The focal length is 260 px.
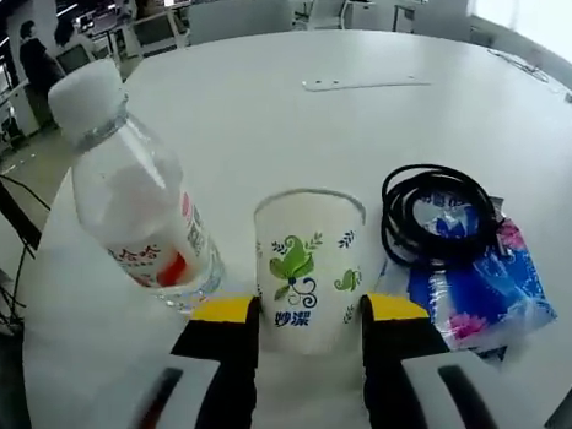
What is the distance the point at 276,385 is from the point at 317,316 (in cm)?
8.9

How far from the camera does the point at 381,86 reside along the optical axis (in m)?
0.436

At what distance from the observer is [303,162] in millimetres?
292

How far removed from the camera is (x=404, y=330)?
0.079 meters

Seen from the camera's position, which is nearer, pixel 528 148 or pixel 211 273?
pixel 211 273

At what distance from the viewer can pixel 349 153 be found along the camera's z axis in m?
0.299

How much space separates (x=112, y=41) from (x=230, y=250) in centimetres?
371.2

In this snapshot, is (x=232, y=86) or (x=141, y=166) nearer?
(x=141, y=166)

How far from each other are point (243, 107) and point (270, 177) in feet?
0.596

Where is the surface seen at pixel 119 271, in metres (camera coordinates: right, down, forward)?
(-0.160, 0.059, 0.208)

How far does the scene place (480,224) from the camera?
173 mm

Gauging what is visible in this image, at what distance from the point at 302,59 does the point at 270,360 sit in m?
0.620

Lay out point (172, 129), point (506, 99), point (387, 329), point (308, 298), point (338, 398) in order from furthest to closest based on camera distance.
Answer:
point (506, 99) → point (172, 129) → point (338, 398) → point (308, 298) → point (387, 329)

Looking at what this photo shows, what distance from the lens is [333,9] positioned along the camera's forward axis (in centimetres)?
189.0

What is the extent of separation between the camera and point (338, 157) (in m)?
0.294

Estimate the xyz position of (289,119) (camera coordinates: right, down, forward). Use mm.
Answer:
(3, -136, 356)

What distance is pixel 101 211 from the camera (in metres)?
0.088

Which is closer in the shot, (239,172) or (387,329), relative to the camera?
(387,329)

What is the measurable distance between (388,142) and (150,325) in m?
0.334

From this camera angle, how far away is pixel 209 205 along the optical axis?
0.257 meters

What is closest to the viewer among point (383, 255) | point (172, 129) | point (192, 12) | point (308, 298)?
point (308, 298)

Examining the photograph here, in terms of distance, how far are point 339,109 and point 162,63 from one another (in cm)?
64.0

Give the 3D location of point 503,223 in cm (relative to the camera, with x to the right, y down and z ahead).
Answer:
(19.9, 1.5, 17.8)
